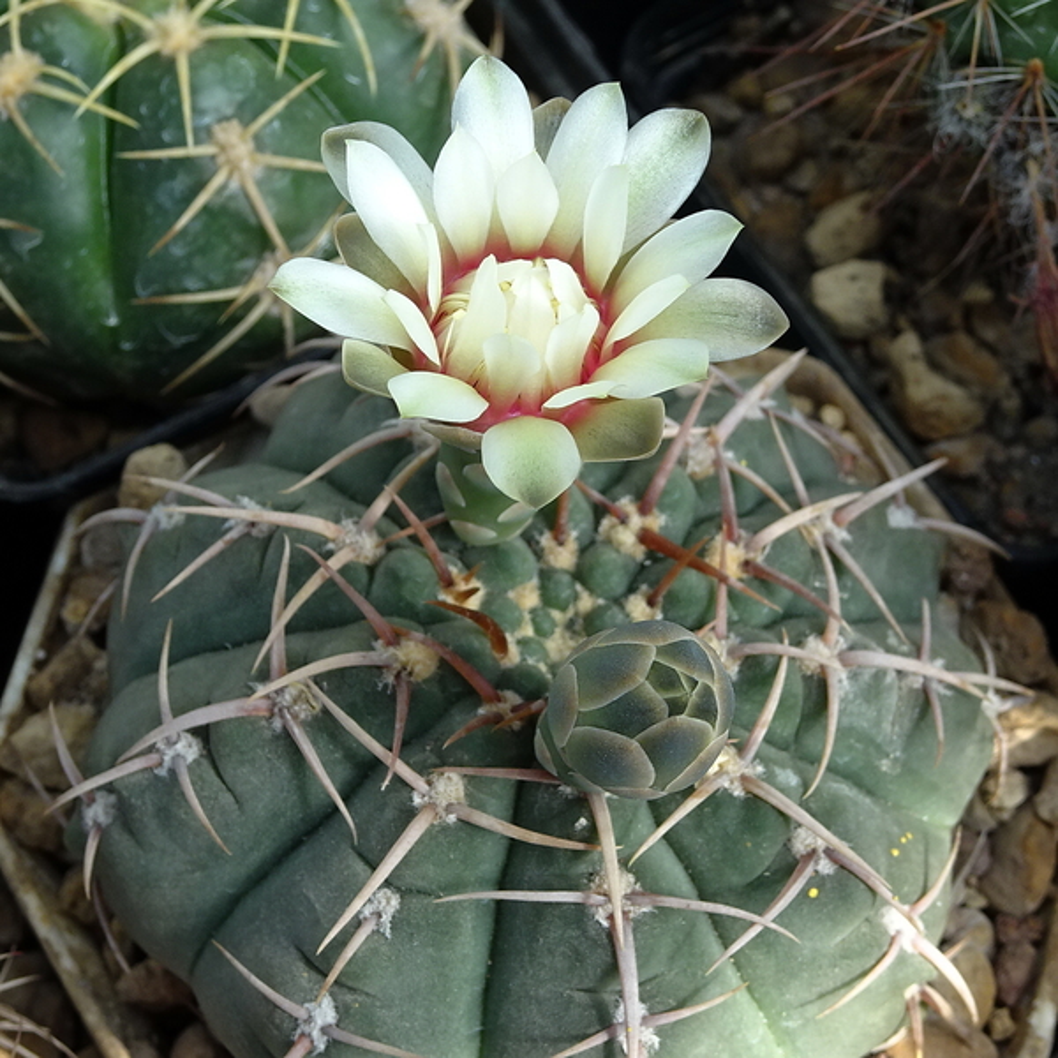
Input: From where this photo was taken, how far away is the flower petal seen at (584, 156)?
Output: 15.4 cm
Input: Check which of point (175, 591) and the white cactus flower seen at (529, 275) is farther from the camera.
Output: point (175, 591)
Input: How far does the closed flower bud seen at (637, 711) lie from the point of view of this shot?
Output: 14.9 cm
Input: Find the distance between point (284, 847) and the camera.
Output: 18.1 cm
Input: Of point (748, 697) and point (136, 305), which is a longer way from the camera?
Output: point (136, 305)
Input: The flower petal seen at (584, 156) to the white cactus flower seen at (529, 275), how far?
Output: 1.5 cm
